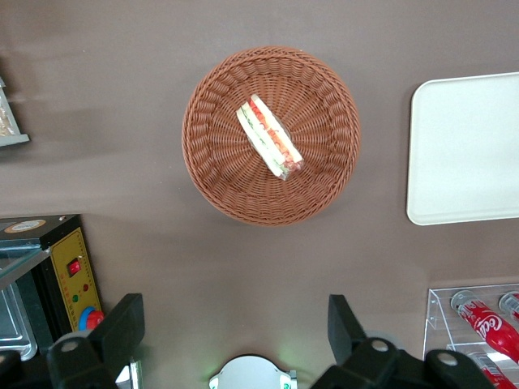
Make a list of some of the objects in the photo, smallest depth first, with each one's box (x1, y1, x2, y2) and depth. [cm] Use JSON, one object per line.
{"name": "wrapped sandwich", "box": [236, 95, 303, 181], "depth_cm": 48.4}
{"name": "brown wicker basket", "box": [182, 46, 360, 226], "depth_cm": 54.2}
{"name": "red soda bottle", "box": [451, 290, 519, 363], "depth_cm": 56.9}
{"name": "white tray", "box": [407, 72, 519, 225], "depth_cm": 58.0}
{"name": "clear plastic bin", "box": [423, 284, 519, 385], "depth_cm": 68.7}

